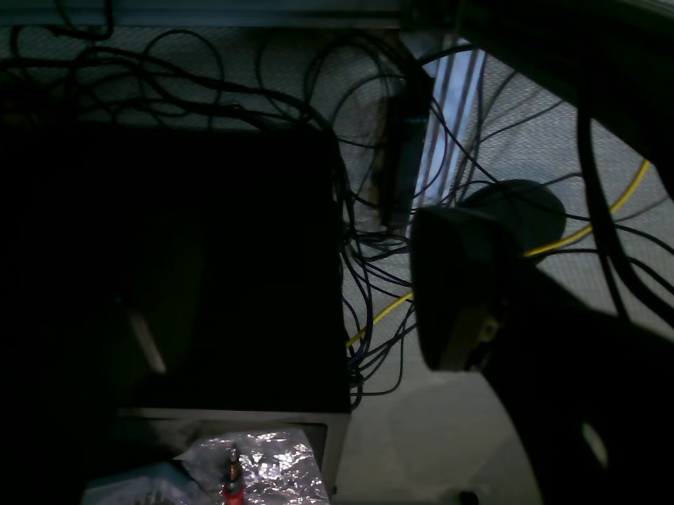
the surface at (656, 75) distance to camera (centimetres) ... 23
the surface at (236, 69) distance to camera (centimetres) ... 58
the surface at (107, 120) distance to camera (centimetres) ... 62
